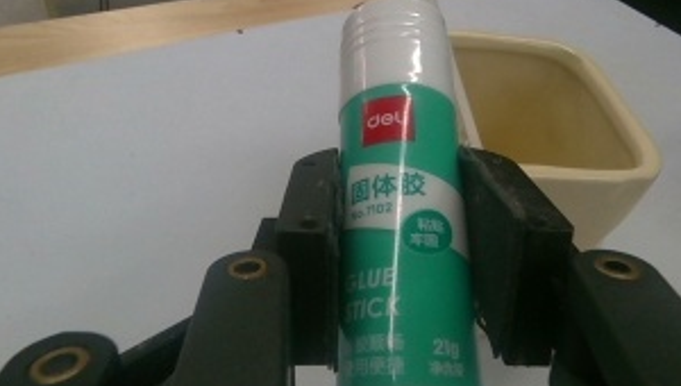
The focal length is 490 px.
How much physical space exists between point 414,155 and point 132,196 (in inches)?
8.08

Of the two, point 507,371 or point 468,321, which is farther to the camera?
point 507,371

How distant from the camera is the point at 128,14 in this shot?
42.1cm

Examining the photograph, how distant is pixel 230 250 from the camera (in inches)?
9.53

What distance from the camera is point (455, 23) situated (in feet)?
1.424

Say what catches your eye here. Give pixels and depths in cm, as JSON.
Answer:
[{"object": "cup", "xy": [561, 126], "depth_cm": 20.3}]

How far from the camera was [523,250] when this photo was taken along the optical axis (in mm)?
75

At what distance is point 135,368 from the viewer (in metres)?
0.067

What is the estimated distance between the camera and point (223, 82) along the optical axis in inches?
13.18

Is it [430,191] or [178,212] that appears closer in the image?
[430,191]

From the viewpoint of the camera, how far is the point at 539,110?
8.30 inches

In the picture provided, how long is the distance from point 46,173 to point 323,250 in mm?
242

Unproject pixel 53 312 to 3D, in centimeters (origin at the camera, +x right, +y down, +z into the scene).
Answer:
(-12.2, 5.1, 21.1)

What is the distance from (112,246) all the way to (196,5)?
28.6 cm

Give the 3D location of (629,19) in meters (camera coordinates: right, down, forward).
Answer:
(0.297, -0.178, 0.492)

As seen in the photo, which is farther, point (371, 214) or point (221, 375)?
point (371, 214)

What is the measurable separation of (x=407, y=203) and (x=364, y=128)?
0.77 inches

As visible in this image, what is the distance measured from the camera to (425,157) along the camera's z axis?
96mm
